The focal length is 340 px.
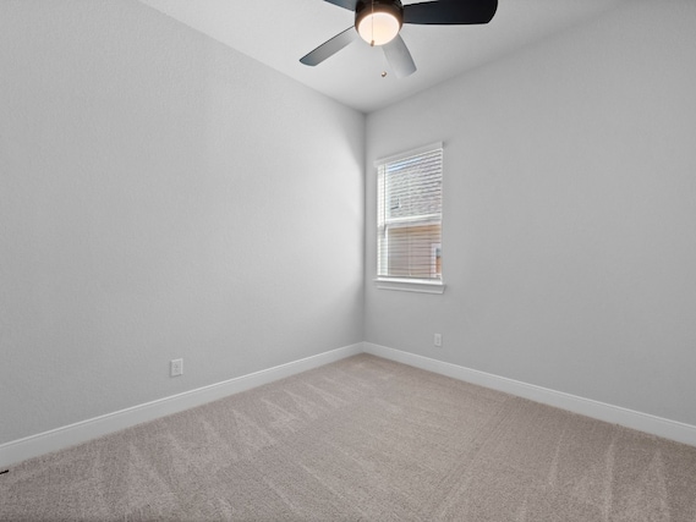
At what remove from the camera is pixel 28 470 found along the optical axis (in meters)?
1.78

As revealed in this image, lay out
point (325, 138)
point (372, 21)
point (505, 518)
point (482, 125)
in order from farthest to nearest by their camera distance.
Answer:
point (325, 138), point (482, 125), point (372, 21), point (505, 518)

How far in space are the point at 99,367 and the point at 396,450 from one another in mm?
1898

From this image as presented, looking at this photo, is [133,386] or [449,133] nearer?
[133,386]

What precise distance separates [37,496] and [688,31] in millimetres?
4279

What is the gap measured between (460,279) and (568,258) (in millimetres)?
865

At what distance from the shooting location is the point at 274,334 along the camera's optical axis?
307cm

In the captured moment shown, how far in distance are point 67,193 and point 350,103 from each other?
8.70ft

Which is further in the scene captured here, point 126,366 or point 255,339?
point 255,339

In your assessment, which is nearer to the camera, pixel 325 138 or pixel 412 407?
pixel 412 407

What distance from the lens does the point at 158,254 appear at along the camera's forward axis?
2374 mm

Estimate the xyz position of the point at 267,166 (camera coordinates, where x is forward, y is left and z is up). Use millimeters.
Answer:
(2985, 709, 830)

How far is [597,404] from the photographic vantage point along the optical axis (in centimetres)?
232

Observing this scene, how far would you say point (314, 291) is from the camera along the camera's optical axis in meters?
3.40

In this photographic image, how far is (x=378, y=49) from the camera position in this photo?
2.69 metres

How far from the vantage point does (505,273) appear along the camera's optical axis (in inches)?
109

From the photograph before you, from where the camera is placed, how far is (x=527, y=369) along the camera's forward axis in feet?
8.74

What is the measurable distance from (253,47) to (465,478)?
3288mm

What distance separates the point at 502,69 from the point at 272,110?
199 centimetres

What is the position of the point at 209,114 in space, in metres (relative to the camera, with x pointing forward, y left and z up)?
(2.62, 1.06, 1.13)

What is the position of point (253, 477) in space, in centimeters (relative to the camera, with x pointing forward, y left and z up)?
(173, 48, -111)

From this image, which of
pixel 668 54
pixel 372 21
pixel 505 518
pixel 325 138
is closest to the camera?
pixel 505 518

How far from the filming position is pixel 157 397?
237cm
